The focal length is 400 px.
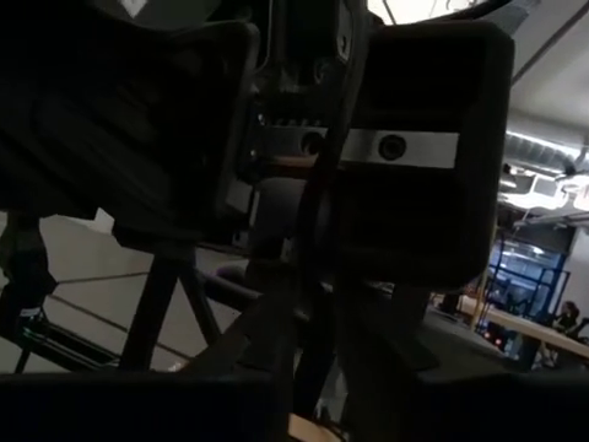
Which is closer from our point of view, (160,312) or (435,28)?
(435,28)

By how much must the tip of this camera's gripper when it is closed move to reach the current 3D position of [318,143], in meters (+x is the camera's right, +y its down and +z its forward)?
(0.000, -0.038, -0.010)

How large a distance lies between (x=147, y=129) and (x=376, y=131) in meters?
0.05

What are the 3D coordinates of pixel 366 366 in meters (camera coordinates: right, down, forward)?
(0.014, 0.028, 0.077)

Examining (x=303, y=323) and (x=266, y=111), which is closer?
(x=266, y=111)

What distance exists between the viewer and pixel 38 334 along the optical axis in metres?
0.63

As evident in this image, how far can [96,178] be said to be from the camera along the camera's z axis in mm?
80

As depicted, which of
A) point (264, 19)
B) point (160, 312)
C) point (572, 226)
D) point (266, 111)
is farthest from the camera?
point (572, 226)

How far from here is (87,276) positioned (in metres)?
3.26

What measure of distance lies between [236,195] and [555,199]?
19.045 feet

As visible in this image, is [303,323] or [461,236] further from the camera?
[303,323]

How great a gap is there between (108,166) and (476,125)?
0.08 metres

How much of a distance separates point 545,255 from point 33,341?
5.56m

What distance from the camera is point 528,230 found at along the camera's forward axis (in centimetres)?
516.1

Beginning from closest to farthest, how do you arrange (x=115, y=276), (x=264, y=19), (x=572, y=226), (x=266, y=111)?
(x=266, y=111), (x=264, y=19), (x=115, y=276), (x=572, y=226)

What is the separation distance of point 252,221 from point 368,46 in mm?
54

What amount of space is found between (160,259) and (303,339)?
1.587 ft

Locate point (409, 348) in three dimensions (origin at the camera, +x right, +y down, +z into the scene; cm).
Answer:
(1.9, 2.1, 6.6)

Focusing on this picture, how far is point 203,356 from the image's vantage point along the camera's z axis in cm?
6.1

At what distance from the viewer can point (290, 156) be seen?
0.328 feet

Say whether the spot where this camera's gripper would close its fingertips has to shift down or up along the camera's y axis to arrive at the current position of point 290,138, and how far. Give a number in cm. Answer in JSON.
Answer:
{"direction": "up", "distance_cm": 4.0}

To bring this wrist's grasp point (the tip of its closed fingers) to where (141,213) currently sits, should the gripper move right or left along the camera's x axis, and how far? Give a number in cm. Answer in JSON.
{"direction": "left", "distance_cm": 4.0}

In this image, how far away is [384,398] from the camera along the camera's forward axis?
0.07m

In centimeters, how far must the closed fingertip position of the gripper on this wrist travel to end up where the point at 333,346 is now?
85.3

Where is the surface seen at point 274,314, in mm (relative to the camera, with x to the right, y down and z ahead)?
(-4, 18, 78)

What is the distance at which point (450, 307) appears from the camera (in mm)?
1366

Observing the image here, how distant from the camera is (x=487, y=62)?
8.6 centimetres
